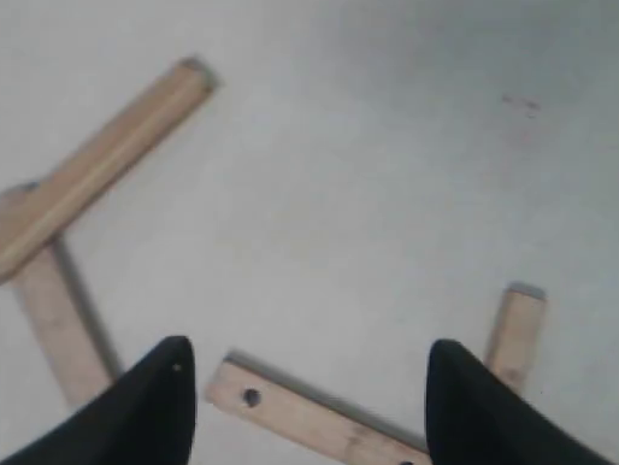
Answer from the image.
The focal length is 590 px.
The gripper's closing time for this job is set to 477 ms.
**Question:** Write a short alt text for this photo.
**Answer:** Wooden strips scattered on a pale surface, seen from above a gripper with dark fingers.

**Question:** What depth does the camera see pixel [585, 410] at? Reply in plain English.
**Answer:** Looks like 27 centimetres.

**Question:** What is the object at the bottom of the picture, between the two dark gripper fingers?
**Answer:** It is a flat strip of light wood with a round hole near one end.

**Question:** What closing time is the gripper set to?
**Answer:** The gripper's closing time is set to 477 ms.

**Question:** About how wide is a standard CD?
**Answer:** About 12 centimetres.

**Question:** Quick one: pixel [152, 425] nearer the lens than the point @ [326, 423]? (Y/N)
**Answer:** Y.

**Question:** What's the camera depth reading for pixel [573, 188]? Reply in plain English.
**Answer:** About 27 centimetres.

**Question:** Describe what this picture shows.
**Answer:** Several wooden strips lie on a pale surface, with two dark gripper fingers reaching in from the bottom edge.

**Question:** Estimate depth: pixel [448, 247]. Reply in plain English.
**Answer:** The camera is 26 centimetres from pixel [448, 247].

